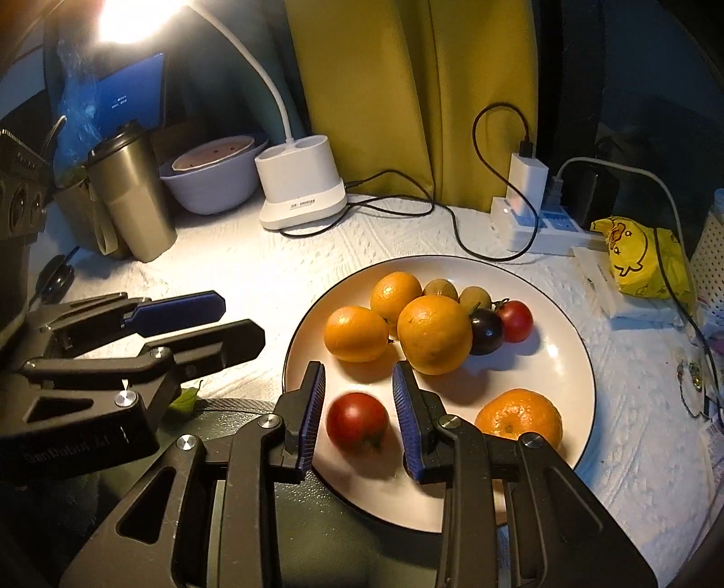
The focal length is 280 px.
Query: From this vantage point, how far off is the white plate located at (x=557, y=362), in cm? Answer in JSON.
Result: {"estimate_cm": 13.9}
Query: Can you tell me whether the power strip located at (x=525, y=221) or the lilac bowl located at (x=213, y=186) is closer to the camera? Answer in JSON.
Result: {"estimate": "power strip"}
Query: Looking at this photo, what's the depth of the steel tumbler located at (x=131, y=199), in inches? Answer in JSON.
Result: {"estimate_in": 8.5}
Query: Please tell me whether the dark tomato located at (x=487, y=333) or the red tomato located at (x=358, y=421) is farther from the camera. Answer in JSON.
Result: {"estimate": "dark tomato"}
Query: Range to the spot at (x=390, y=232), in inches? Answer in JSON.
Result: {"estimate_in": 11.0}
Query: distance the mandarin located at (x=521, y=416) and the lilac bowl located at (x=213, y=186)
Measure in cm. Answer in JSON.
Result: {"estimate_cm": 35.6}
